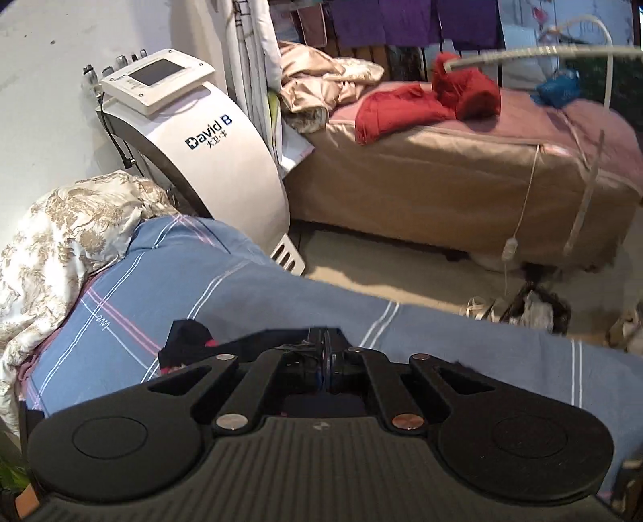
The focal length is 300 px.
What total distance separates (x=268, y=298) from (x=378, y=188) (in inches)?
27.36

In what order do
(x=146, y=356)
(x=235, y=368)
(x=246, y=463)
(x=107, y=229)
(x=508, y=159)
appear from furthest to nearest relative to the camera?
(x=508, y=159) → (x=107, y=229) → (x=146, y=356) → (x=235, y=368) → (x=246, y=463)

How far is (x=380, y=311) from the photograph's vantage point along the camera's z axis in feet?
1.455

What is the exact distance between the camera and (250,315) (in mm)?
476

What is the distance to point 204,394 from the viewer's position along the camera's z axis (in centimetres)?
6.5

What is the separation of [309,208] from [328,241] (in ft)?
0.714

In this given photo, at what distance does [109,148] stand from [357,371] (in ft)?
3.721

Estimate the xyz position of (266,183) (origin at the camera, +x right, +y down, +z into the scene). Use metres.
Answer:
(-0.206, -0.271, 0.995)

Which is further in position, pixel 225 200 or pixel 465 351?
pixel 225 200

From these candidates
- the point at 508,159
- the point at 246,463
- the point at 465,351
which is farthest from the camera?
the point at 508,159

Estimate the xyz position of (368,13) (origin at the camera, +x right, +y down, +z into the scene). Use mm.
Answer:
(247, -1453, 1280)

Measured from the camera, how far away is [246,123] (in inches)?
35.50

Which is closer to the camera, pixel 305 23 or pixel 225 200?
pixel 225 200

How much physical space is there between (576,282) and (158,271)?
1.533m

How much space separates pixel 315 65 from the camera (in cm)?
97.1

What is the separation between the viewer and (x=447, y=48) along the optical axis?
1.280 metres

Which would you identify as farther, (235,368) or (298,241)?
(298,241)

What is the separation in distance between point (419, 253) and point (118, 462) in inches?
52.62

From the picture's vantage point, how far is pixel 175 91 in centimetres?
68.2

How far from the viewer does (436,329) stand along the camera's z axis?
0.401m

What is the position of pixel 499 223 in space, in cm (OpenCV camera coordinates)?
(58.3, -13.0, 88.3)

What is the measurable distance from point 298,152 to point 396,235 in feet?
1.641

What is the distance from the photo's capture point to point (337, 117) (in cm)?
98.8
